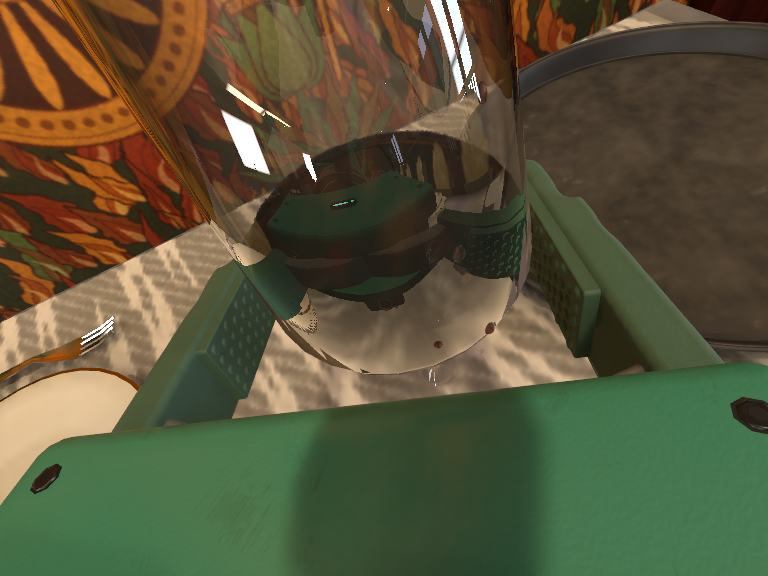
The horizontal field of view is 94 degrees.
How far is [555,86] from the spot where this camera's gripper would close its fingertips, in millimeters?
351

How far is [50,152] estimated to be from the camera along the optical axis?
2.389ft

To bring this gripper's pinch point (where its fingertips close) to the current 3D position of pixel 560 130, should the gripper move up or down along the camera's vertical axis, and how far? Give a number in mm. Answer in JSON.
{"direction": "up", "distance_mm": 123}

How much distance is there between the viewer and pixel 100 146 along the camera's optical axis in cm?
75.3

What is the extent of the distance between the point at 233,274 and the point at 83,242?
3.481ft

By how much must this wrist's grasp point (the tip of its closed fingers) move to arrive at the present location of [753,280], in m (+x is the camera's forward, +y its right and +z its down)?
(0.092, 0.240, 0.025)

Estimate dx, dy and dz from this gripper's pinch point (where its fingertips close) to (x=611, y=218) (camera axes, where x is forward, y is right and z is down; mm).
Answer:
(141, 178, -25)

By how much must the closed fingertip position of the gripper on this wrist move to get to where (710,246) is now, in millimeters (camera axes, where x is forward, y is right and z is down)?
(110, 229, 1)

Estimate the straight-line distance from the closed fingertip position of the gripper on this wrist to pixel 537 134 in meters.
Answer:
0.283

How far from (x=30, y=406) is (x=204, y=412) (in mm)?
351

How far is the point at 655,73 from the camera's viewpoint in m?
0.354

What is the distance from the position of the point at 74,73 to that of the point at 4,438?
0.669 m

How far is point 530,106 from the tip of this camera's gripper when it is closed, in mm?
320

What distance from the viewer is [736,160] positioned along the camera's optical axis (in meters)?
0.283

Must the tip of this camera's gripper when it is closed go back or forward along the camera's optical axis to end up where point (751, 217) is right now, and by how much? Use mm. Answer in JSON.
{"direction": "forward", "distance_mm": 114}

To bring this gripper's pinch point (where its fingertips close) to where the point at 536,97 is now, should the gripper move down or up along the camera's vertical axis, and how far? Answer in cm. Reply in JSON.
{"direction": "up", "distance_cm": 17.2}

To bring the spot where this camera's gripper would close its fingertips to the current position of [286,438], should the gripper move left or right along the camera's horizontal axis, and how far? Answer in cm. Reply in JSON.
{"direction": "left", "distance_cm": 1.7}

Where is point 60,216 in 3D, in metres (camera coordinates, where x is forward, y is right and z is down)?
(0.829, -0.752, -0.166)

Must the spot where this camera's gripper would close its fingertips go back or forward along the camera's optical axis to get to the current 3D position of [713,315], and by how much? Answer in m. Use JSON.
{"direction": "forward", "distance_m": 0.087}

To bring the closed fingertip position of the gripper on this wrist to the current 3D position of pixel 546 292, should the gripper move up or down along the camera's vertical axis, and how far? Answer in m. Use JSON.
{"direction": "down", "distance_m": 0.032}
